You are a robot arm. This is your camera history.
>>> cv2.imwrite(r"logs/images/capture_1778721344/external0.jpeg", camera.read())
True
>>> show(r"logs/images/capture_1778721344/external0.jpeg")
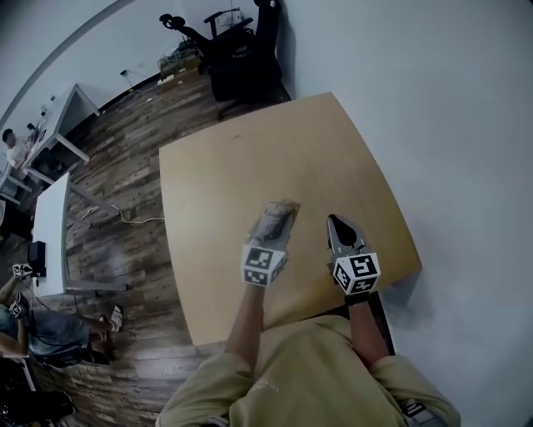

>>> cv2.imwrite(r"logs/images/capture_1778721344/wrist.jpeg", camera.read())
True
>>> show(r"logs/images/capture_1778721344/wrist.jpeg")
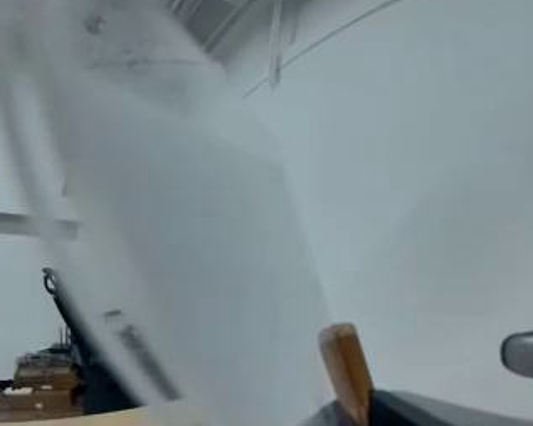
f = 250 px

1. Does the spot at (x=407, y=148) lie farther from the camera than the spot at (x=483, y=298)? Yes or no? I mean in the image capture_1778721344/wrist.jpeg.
yes
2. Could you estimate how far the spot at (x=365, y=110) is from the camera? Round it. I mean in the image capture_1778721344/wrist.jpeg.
76 cm
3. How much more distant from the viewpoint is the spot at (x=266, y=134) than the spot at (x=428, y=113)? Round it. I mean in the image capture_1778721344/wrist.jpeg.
64 cm
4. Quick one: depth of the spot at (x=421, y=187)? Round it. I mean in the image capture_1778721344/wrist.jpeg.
55 cm
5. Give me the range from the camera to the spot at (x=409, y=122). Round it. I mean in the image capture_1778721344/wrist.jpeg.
62 cm
